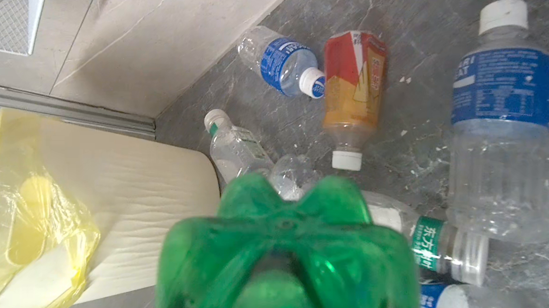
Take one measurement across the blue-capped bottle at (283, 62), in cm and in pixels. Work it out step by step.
Real size ≈ 5.9 cm
Endpoints: (271, 86), (295, 42)
Size in the image = √((295 − 271)² + (86 − 42)²) = 50 px
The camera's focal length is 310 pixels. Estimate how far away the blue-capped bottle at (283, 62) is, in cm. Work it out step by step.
Depth = focal length × real size / size in the image = 310 × 5.9 / 50 = 36.6 cm
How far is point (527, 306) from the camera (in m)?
0.233
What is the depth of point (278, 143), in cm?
45.8
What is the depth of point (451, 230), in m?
0.246
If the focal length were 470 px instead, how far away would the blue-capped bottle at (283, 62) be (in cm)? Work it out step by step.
Depth = focal length × real size / size in the image = 470 × 5.9 / 50 = 55.5 cm
